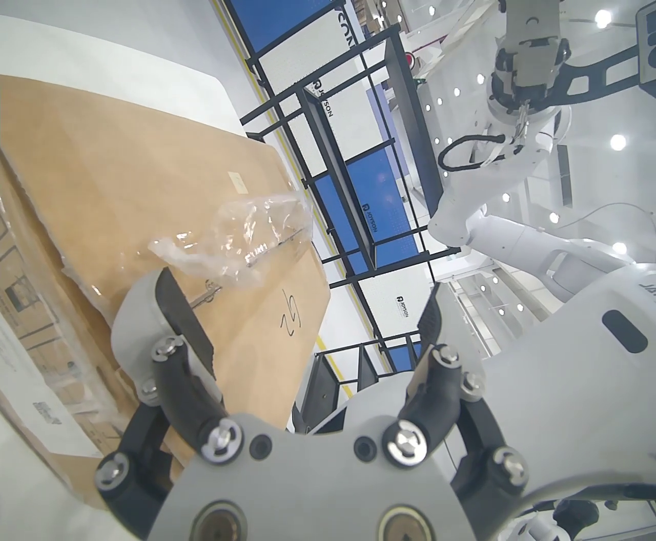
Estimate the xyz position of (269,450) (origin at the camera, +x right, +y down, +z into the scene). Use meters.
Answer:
(-0.011, 0.042, 0.058)

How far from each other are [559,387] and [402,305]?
345.7 cm

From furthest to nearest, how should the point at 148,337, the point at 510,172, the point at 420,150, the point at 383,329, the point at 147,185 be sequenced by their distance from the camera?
the point at 383,329
the point at 420,150
the point at 510,172
the point at 147,185
the point at 148,337

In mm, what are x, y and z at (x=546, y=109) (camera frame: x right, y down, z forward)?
(237, -169, 228)

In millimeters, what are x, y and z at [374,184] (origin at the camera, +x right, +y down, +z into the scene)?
(726, -1072, 2889)

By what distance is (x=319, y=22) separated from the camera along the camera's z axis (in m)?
2.269

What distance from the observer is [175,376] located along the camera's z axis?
0.071 m

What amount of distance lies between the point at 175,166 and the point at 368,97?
9.985ft

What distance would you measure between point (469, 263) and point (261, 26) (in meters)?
4.589

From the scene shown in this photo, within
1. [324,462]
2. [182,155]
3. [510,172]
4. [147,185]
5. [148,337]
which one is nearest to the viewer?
[324,462]

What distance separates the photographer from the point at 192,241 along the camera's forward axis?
5.63 inches

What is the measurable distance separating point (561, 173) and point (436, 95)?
2.652 metres

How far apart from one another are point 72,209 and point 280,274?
16.5 centimetres

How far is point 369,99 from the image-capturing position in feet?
8.267

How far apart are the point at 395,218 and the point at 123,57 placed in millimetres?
3024

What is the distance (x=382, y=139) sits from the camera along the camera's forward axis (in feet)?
8.792

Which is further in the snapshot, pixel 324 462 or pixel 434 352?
pixel 434 352

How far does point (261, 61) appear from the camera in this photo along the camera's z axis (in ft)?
8.214

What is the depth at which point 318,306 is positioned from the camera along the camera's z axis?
32.5 cm

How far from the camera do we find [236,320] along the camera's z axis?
0.160 m

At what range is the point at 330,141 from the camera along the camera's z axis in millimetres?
1069

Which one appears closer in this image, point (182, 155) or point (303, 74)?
point (182, 155)

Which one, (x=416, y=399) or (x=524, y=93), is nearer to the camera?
(x=416, y=399)
